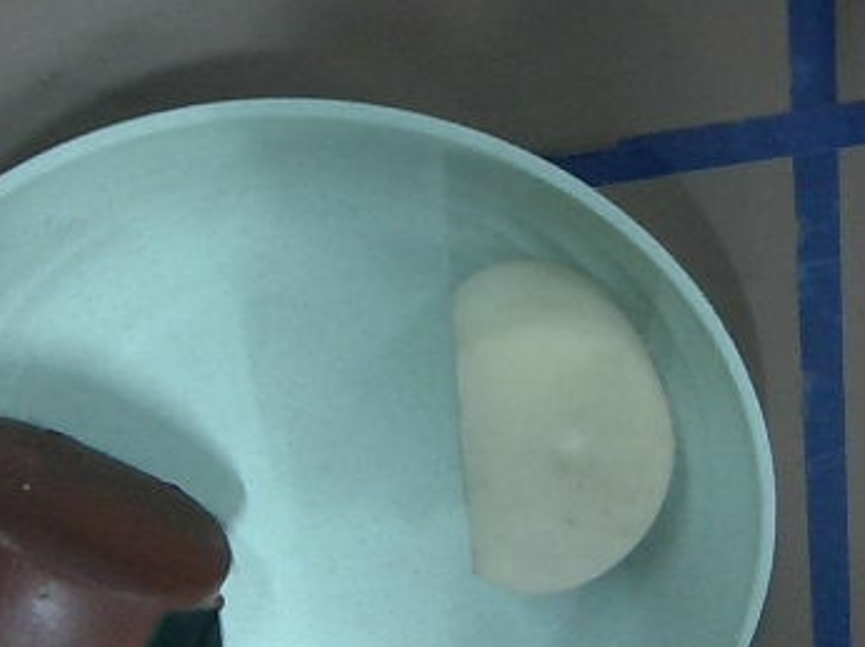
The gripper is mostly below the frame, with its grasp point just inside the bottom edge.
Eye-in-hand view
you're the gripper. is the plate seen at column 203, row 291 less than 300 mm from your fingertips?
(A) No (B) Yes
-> (B) Yes
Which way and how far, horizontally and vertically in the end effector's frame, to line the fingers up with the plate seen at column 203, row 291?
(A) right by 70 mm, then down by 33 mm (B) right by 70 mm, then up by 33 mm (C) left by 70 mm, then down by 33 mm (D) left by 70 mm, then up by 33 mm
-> (D) left by 70 mm, then up by 33 mm
